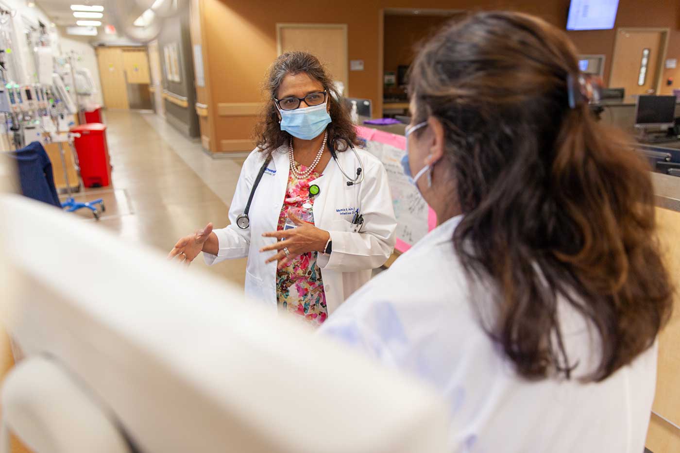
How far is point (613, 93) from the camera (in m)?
6.422
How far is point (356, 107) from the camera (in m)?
4.418
